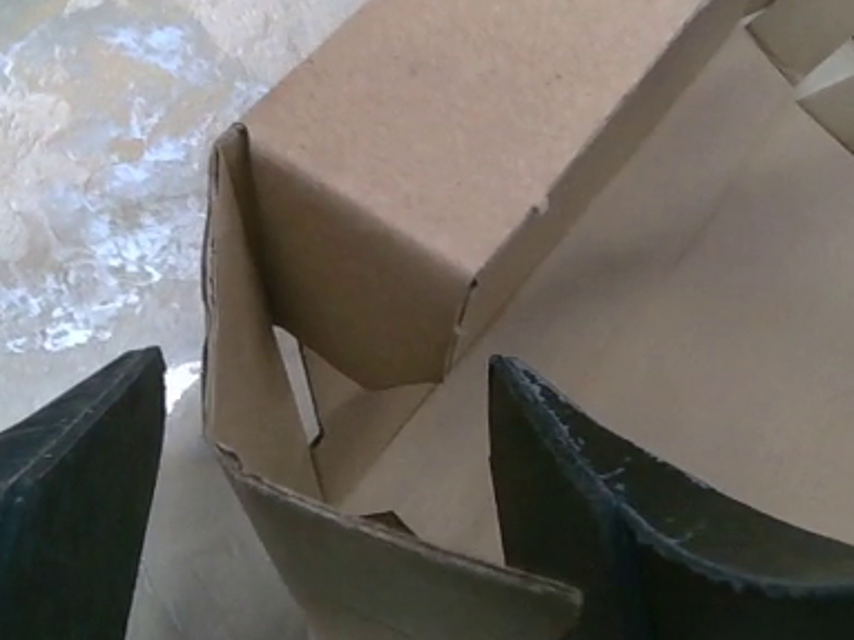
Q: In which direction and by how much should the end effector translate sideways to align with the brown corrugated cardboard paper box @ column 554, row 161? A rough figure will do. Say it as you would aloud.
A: Right three centimetres.
